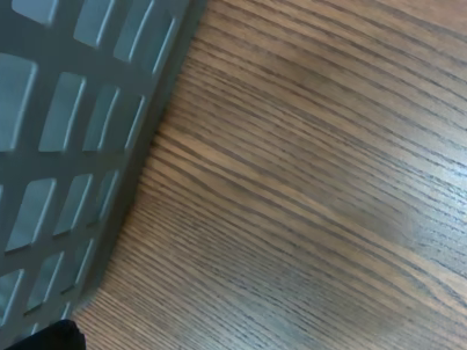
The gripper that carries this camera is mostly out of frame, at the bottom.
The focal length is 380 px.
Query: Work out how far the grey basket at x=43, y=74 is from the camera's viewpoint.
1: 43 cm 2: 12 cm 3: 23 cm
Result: 2
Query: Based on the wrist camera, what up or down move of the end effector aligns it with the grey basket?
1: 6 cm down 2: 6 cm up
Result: 2
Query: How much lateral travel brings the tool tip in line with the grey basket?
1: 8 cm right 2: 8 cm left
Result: 2
